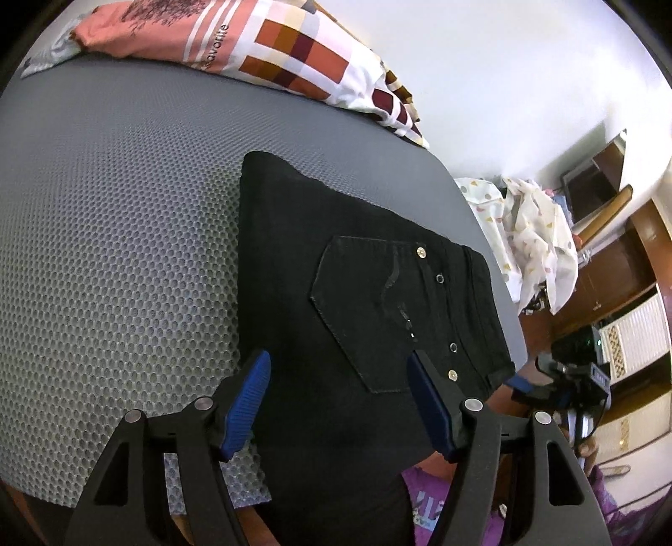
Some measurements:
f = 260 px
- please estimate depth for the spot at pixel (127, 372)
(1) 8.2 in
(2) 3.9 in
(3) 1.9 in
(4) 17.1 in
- 2
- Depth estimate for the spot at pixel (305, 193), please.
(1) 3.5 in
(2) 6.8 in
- 2
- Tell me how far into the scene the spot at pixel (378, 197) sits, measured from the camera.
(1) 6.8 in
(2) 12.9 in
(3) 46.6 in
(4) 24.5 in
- 2
